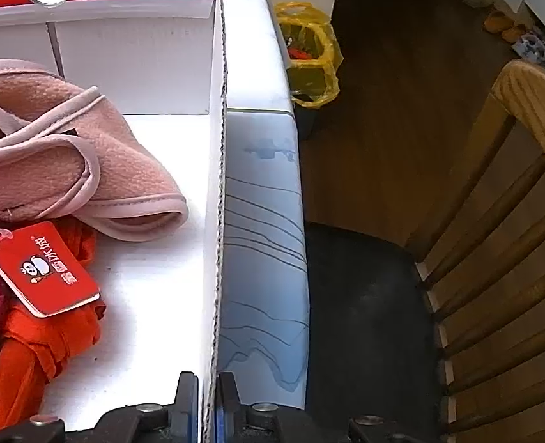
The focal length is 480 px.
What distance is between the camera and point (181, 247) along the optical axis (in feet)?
0.86

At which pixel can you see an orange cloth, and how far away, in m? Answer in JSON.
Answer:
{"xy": [43, 348], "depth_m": 0.181}

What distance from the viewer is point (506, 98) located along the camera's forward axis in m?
0.46

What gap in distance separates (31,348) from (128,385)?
54mm

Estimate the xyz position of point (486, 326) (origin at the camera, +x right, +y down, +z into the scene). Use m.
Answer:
(0.267, 0.121, 0.539)

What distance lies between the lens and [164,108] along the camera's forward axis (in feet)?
1.05

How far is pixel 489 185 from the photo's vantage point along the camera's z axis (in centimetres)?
139.4

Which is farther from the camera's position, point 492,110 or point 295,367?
point 492,110

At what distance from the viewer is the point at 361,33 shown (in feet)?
5.85

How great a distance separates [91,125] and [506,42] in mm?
2340

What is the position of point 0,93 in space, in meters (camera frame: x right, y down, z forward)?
(-0.126, -0.065, 0.196)

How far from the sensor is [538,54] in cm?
186.6

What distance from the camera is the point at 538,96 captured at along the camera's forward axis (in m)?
0.42

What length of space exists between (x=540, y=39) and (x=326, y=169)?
1513 mm

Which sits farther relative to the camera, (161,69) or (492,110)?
(492,110)

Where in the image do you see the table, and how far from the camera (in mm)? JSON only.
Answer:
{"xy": [257, 46], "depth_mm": 387}

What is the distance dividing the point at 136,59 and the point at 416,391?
1.648ft

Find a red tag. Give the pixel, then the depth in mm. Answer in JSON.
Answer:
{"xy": [43, 268], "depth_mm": 190}

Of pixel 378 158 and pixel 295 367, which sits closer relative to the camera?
pixel 295 367

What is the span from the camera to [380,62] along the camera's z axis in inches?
65.82
